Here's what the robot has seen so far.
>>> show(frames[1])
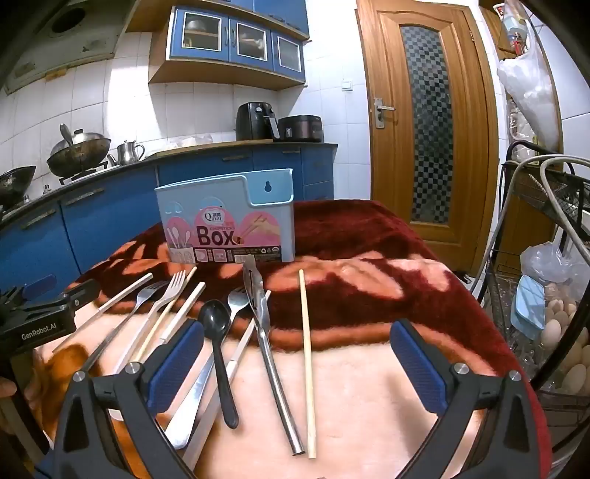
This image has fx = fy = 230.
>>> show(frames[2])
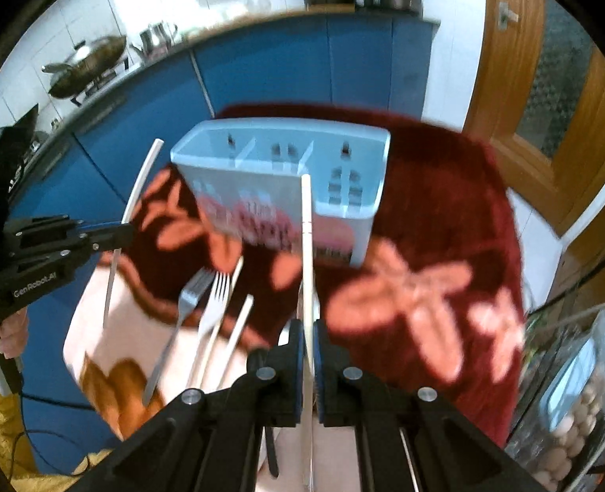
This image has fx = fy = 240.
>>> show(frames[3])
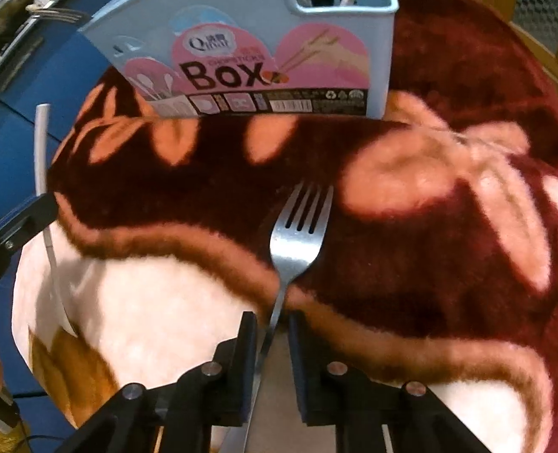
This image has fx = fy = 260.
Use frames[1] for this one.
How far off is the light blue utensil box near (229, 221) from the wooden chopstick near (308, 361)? about 18.7 centimetres
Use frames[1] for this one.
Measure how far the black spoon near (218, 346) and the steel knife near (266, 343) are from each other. about 3.5 centimetres
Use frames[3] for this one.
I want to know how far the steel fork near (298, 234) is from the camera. about 12.0 centimetres
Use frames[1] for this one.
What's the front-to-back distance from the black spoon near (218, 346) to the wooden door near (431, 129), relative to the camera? about 88.9 centimetres
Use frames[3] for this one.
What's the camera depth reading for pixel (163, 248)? about 14.7 centimetres
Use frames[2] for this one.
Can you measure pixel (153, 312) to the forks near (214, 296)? about 8.6 centimetres
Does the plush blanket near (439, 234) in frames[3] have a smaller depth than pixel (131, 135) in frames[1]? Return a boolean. true
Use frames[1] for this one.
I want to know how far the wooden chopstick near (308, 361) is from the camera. about 13.7 centimetres
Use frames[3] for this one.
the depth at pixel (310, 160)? about 14.2 centimetres
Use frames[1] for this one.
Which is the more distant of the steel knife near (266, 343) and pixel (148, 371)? the steel knife near (266, 343)
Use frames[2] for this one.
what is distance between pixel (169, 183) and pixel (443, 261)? about 41.1 centimetres
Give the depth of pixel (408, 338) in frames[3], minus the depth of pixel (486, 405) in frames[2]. -3.2 centimetres
